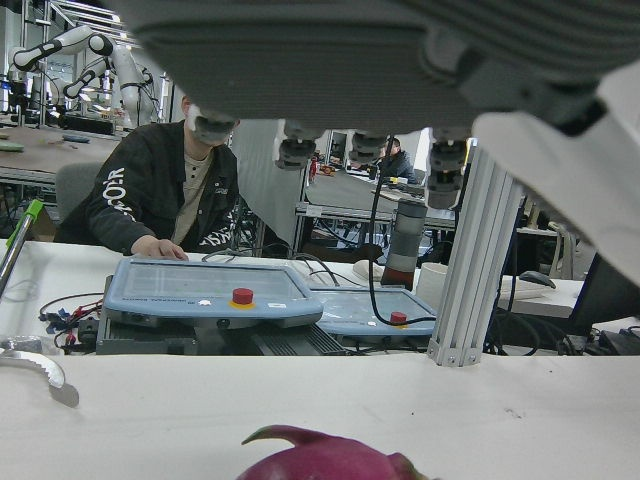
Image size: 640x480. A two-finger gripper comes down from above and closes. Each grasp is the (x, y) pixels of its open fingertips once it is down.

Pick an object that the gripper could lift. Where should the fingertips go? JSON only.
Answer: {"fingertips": [[31, 387], [75, 374]]}

